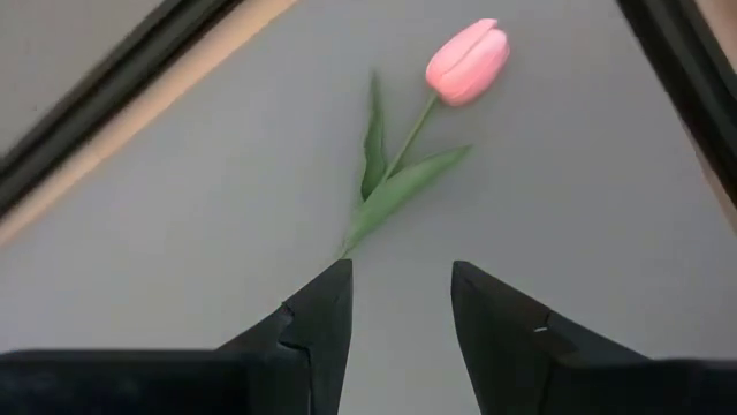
How far is the pink tulip at [468, 60] from the tool's pointing line, up or down, in the wrist camera image? Tell me briefly. -> Looks like 0.060 metres up.
Could you work out how far sideways the hand has to go to line up with the pink tulip at [468, 60]? Tell me briefly. -> Something like 0.040 metres right.
how far do I still have to push forward to be even with the pink tulip at [468, 60]
Tell me briefly. -> 0.112 metres along the approach axis.
